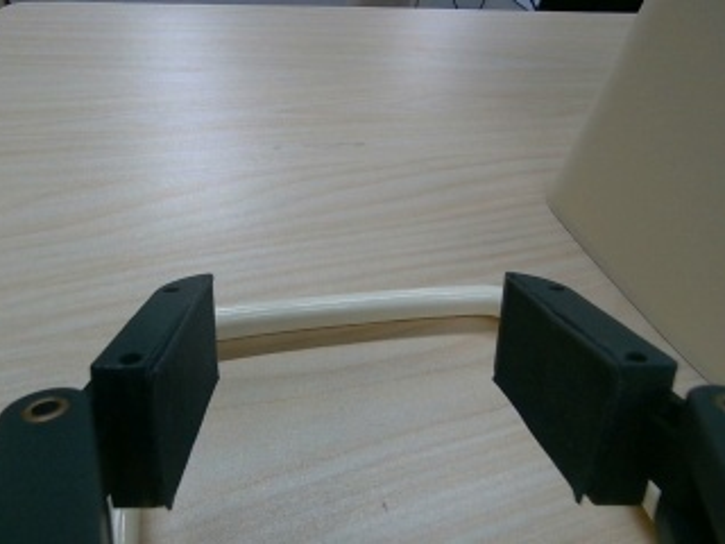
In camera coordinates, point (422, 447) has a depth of 16.1cm.
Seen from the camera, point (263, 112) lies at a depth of 28.2cm.
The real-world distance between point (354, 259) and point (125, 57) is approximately 21.4cm.
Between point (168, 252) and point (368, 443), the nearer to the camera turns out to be point (368, 443).
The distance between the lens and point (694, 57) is 19.0cm.
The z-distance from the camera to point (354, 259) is 21.3cm.
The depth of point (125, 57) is 29.9cm.
